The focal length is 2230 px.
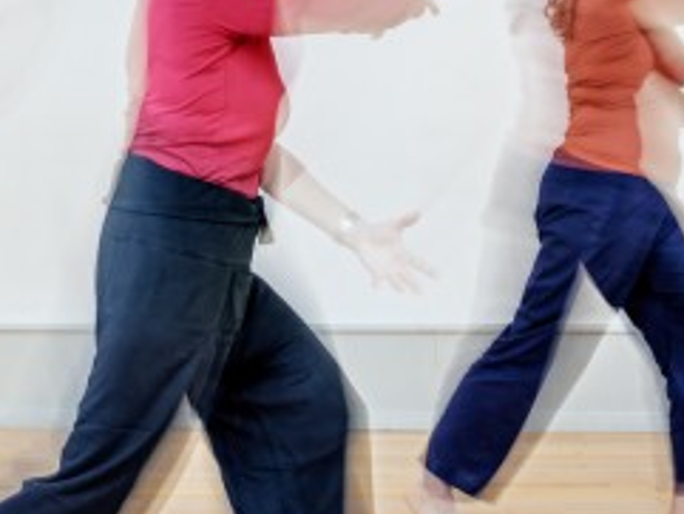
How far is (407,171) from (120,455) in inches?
109

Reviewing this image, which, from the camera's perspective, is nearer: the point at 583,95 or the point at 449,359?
the point at 583,95

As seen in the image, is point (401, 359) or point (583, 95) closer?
point (583, 95)

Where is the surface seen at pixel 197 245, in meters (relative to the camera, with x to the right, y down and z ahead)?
(-0.19, -0.01, 2.91)

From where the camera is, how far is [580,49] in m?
4.24

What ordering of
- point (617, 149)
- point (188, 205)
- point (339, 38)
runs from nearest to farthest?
point (188, 205), point (617, 149), point (339, 38)

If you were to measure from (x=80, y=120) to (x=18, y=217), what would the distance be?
0.95 feet

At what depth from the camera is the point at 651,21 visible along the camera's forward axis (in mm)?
4234

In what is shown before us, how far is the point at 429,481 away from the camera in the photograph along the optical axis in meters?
4.38

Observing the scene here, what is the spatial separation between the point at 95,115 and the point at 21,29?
281mm

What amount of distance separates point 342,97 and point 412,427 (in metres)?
0.85

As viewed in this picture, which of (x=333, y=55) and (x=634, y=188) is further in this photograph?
(x=333, y=55)

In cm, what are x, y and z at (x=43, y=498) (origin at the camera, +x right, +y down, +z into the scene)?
(-39, 32, 291)

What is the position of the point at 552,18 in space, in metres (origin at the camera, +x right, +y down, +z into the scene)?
(0.40, -0.46, 4.31)

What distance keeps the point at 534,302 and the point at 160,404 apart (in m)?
1.53

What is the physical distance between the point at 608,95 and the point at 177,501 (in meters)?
1.25

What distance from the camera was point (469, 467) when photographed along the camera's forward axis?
435 cm

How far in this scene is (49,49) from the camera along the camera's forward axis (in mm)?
5570

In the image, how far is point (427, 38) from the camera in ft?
18.4

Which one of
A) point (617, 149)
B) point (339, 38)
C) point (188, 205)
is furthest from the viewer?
point (339, 38)

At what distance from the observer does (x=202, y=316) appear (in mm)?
2923

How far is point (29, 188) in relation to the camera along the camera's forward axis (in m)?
5.58

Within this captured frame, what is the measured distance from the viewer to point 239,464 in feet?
10.2
